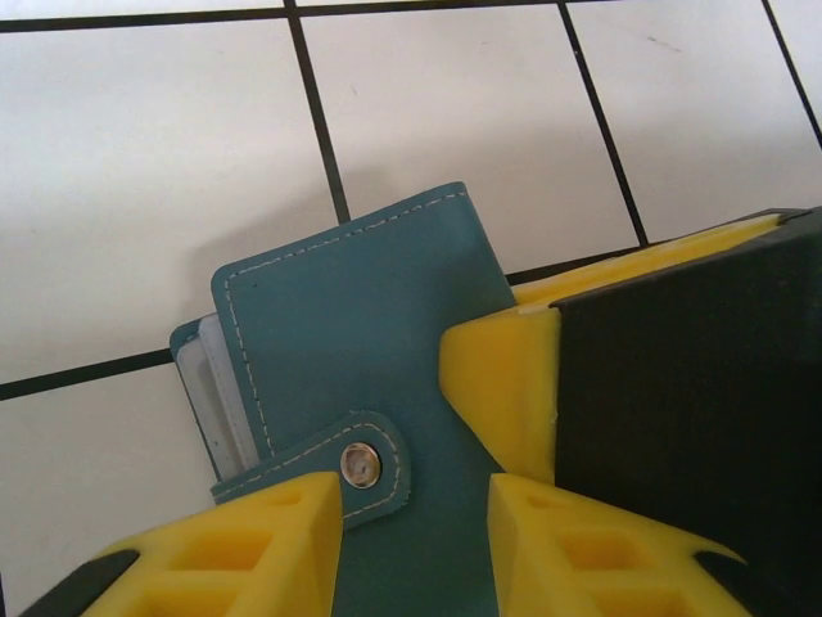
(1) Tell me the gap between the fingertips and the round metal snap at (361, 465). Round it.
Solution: 2 cm
